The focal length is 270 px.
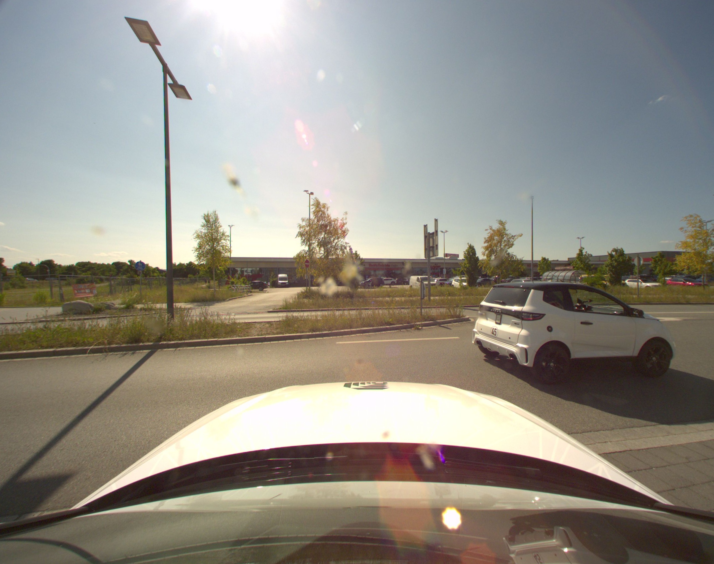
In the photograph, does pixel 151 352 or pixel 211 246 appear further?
pixel 211 246

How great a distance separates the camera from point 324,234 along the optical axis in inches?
870

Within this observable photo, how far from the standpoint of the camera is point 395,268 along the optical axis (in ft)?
236

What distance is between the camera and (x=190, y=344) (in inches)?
236

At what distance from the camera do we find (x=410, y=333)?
696cm

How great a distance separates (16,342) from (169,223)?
400 centimetres

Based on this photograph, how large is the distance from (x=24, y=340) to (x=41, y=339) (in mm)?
254

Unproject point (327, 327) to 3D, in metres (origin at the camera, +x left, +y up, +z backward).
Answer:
(0.94, -1.25, -7.19)

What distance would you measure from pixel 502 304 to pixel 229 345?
219 inches

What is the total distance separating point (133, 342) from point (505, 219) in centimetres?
2475

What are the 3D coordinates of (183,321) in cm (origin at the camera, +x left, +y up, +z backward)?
(430, -98, -644)

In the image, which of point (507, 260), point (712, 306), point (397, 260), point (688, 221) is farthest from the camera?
point (397, 260)

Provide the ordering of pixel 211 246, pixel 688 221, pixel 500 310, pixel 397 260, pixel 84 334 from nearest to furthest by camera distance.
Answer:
pixel 500 310 < pixel 84 334 < pixel 211 246 < pixel 688 221 < pixel 397 260

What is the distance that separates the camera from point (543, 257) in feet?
167

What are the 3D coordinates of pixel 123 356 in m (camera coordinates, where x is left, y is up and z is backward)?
(4.82, -1.51, -5.39)

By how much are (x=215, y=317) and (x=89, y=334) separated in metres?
2.72

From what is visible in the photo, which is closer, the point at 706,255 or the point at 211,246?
the point at 211,246

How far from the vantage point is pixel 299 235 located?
70.2ft

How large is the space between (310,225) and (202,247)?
8.27 m

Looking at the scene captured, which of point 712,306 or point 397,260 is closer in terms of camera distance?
point 712,306

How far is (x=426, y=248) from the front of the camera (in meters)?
16.5

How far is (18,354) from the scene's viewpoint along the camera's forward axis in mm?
5333

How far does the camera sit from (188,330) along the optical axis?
255 inches
